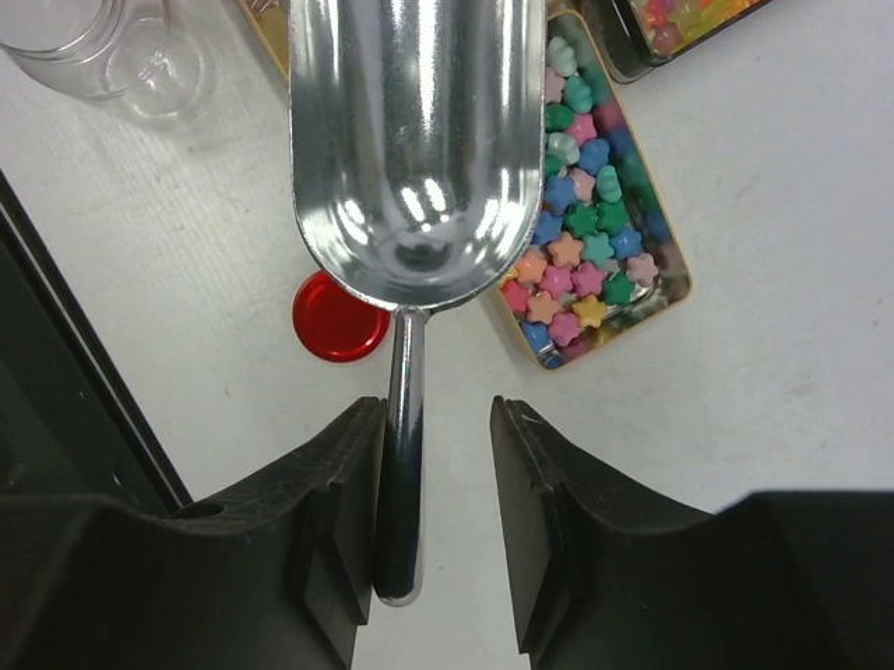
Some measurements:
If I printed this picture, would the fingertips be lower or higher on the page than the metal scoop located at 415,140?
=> In the picture, the fingertips appear lower than the metal scoop located at 415,140.
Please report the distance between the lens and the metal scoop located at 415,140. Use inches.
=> It's 4.7 inches away.
